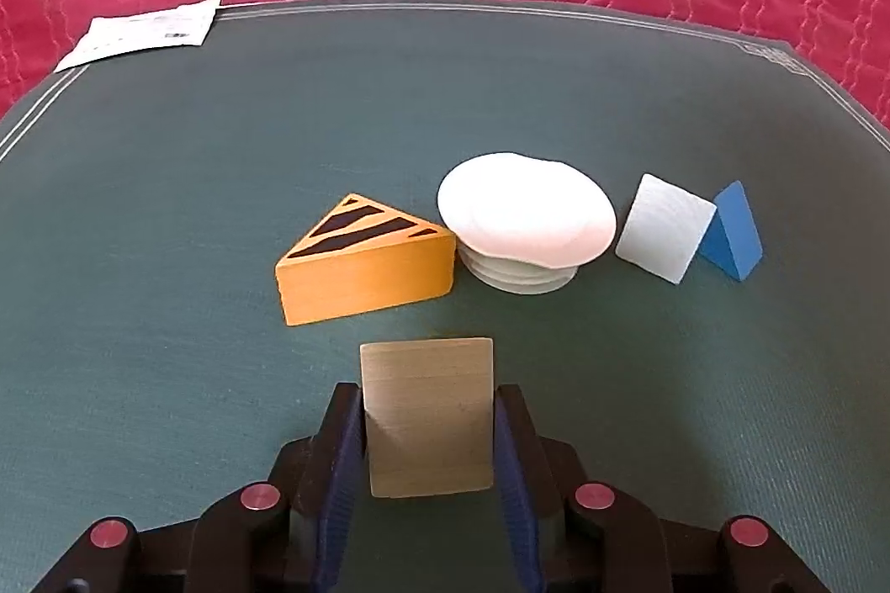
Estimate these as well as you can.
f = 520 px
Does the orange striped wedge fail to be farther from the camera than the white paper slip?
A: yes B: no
A
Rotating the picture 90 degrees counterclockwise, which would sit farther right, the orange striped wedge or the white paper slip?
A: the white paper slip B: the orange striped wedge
B
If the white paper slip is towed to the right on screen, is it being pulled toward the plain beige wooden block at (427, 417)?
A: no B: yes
B
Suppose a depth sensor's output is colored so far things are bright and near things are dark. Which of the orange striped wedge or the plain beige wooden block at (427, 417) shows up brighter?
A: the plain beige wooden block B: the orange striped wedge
B
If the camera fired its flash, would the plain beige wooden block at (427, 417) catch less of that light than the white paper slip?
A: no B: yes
A
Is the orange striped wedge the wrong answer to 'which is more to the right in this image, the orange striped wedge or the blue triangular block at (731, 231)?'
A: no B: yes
B
